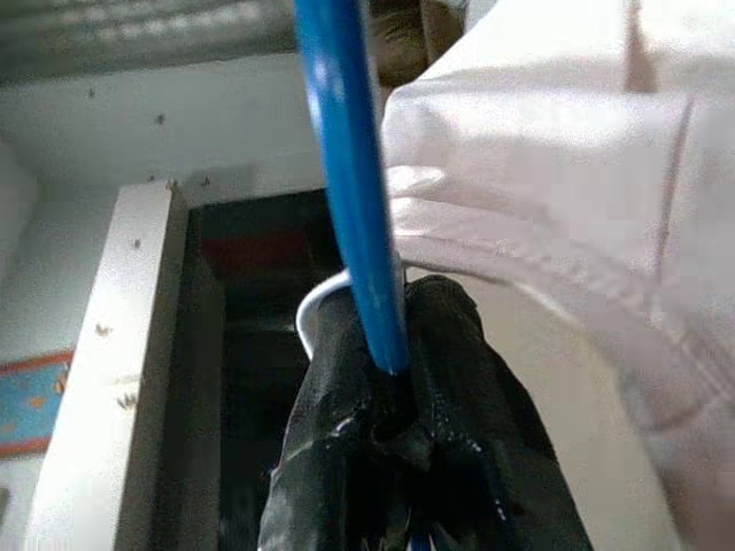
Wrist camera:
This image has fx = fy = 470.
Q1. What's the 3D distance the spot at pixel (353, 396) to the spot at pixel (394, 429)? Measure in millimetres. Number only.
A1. 7

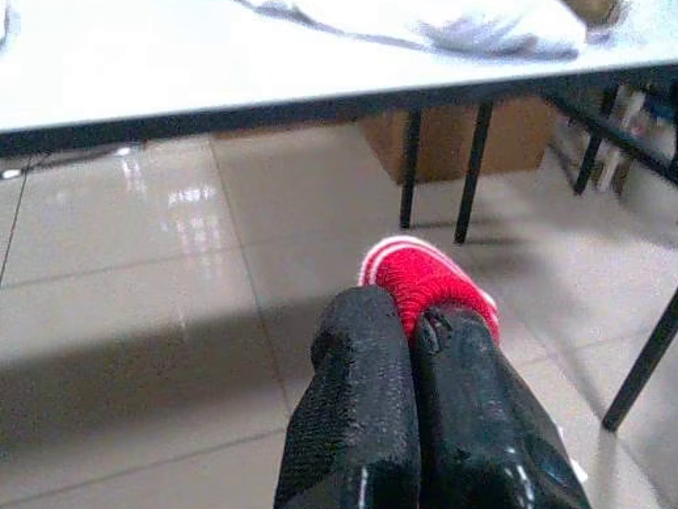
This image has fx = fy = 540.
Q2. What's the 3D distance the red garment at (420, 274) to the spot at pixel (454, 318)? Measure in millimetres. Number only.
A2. 15

